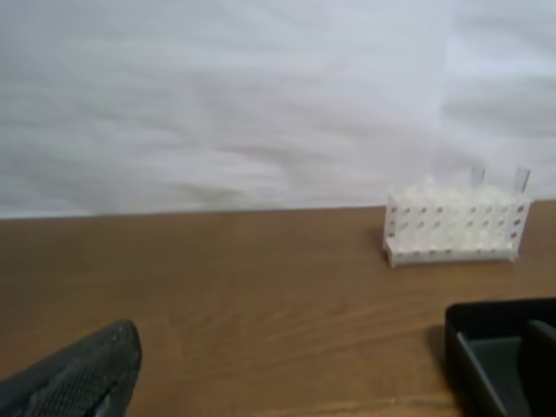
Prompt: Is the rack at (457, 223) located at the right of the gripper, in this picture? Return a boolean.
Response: True

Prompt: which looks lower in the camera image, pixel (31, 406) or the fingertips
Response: Pixel (31, 406)

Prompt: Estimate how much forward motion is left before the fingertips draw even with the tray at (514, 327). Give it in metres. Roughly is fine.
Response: 0.23 m

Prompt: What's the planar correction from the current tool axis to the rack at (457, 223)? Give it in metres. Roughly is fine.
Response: Right: 0.15 m; down: 0.18 m

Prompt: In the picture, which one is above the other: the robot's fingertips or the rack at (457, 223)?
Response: The rack at (457, 223)

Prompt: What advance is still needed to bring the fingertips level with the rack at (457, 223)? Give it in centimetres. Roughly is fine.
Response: 38 cm

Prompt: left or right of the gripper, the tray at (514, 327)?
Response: Right

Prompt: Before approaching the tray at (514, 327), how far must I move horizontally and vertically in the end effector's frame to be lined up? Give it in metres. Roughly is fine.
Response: Right: 0.18 m; down: 0.21 m

